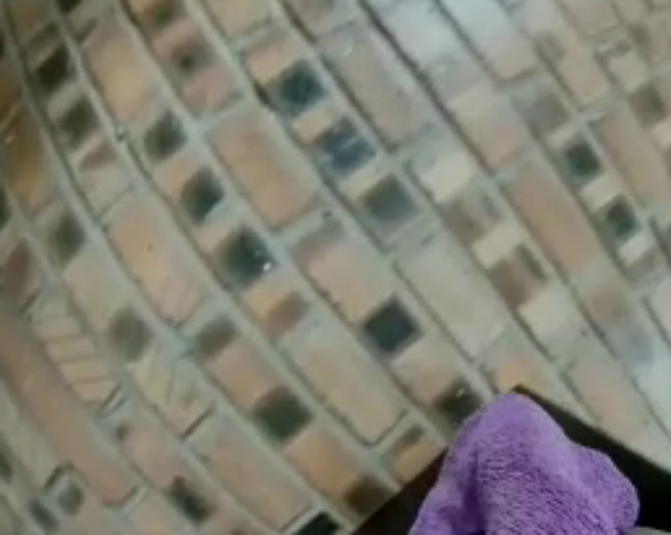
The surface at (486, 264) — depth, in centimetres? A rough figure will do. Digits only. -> 34
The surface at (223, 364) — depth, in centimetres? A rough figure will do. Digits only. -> 36
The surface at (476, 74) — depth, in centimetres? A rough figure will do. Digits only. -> 35
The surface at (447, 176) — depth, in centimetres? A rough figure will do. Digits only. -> 35
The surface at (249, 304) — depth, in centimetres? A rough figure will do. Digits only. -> 36
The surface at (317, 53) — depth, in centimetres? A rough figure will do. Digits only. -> 37
